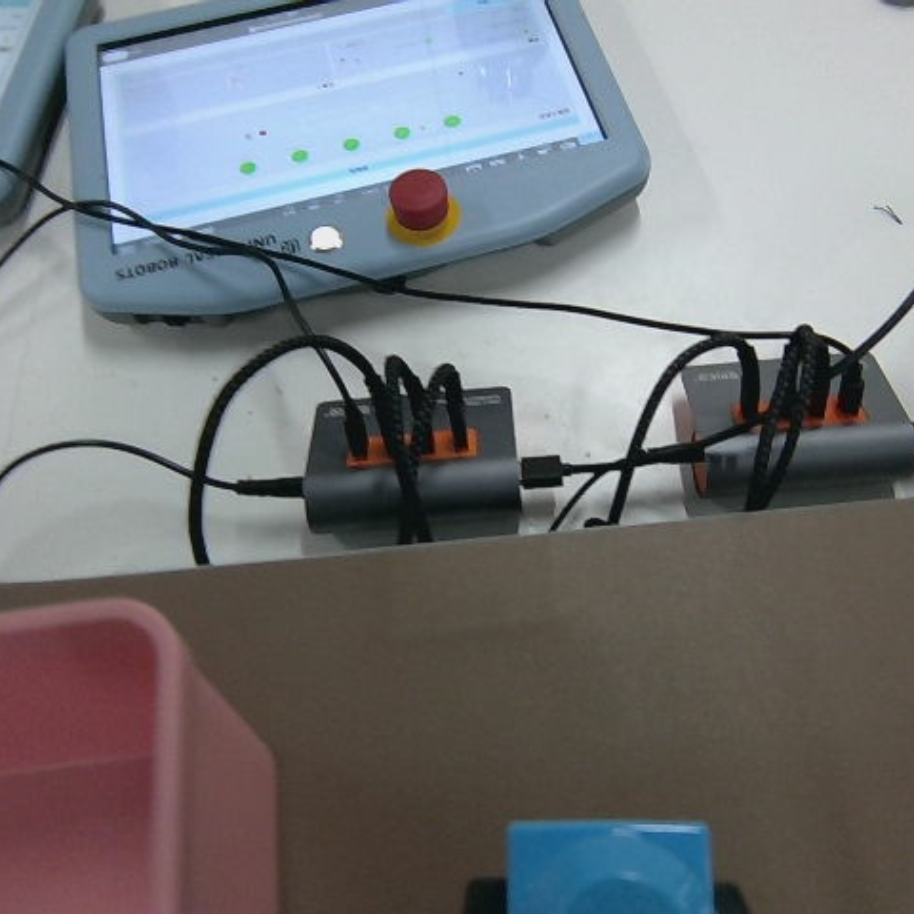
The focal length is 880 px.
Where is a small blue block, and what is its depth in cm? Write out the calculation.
Position in the image: (606, 867)
Edges: (507, 867), (711, 867)
Span in pixels = 711 − 507 = 204 px
Actual span ≈ 3.2 cm
Depth = focal length × actual span / span in pixels = 880 × 3.2 / 204 = 13.8 cm
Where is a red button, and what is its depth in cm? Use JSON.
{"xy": [419, 198], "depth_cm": 43.0}
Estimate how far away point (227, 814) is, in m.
0.191
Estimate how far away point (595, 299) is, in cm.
46.7
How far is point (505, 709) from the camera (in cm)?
26.5
